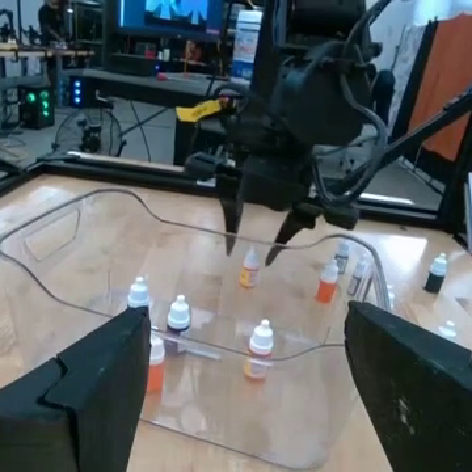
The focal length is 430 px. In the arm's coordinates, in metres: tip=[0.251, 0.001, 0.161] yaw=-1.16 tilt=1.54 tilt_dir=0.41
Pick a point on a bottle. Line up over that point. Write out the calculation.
Bottle: pixel (261, 342)
Spot straight below the gripper: below the picture
Gap right in the picture ≈ 0.049 m
Gap up in the picture ≈ 0.179 m
Picture right, in the arm's axes = (cos(yaw), sin(yaw)) = (cos(-1.16), sin(-1.16)) = (0.399, -0.917)
Picture up, in the arm's axes = (-sin(yaw), cos(yaw)) = (0.917, 0.399)
Move = gap right × picture right + gap up × picture up = 0.049 × (0.399, -0.917) + 0.179 × (0.917, 0.399) = (0.184, 0.026) m
Goal = tip + move = (0.251, 0.001) + (0.184, 0.026) = (0.435, 0.027) m
Length of the move = √(0.184² + 0.026²) = 0.186 m
Already lined up (within 0.02 m)? 0.186 ≥ 0.02, so no
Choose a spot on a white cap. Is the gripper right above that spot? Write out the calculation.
White cap: pixel (180, 308)
Spot straight below the gripper: below the picture
Gap right in the picture ≈ -0.016 m
Gap up in the picture ≈ 0.209 m
Picture right, in the arm's axes = (cos(yaw), sin(yaw)) = (cos(-1.16), sin(-1.16)) = (0.399, -0.917)
Picture up, in the arm's axes = (-sin(yaw), cos(yaw)) = (0.917, 0.399)
Move = gap right × picture right + gap up × picture up = -0.016 × (0.399, -0.917) + 0.209 × (0.917, 0.399) = (0.185, 0.098) m
Goal = tip + move = (0.251, 0.001) + (0.185, 0.098) = (0.436, 0.099) m
Length of the move = √(0.185² + 0.098²) = 0.209 m
Lined up (within 0.02 m)? 0.209 ≥ 0.02, so no
